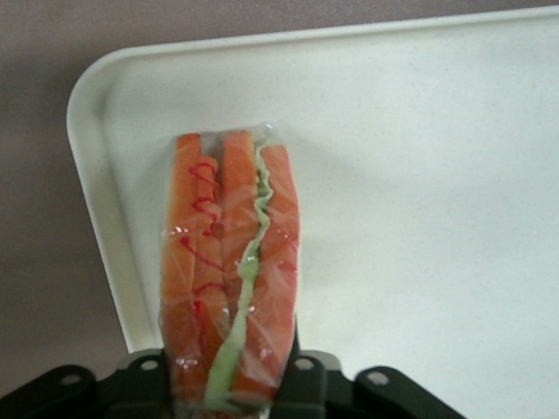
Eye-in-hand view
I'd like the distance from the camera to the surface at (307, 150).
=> 20.3 cm
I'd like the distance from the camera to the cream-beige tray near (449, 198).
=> 21.9 cm
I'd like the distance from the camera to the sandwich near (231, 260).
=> 14.2 cm
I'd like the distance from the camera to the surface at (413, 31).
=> 18.5 cm
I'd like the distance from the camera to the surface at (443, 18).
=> 18.2 cm
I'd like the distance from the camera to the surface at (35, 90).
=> 18.3 cm
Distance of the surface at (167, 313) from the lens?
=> 13.0 cm
